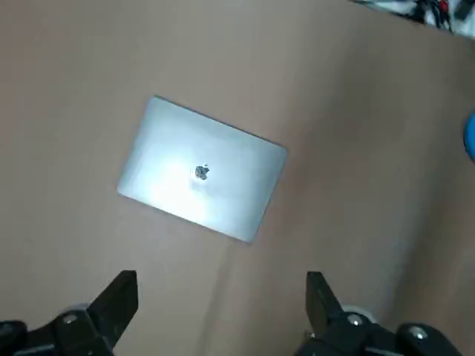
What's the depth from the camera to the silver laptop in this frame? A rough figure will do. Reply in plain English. Somewhere near 604 mm.
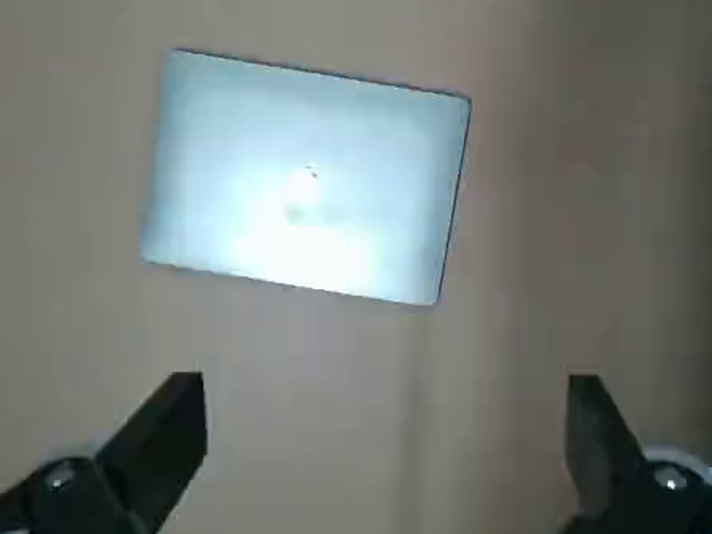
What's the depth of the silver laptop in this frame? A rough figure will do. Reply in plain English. Somewhere near 622 mm.
